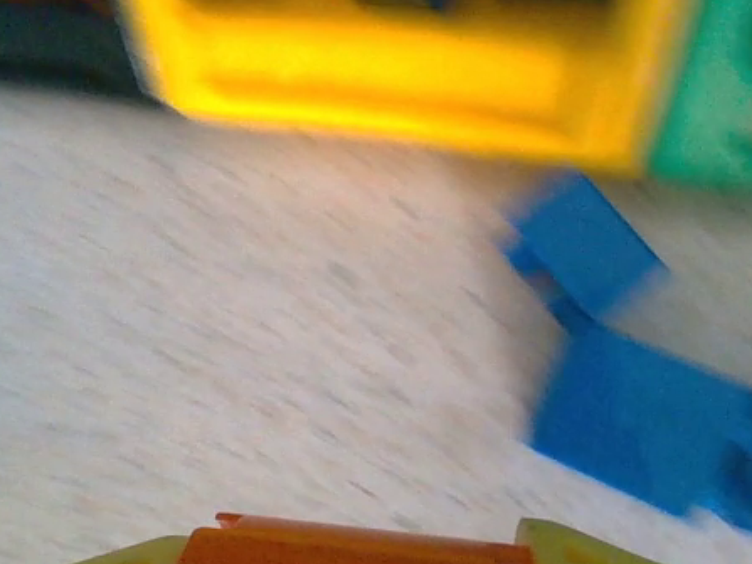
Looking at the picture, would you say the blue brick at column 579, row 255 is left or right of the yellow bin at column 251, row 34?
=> right
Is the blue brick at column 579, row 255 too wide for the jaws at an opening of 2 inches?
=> no
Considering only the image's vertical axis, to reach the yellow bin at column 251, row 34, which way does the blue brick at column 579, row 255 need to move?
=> up
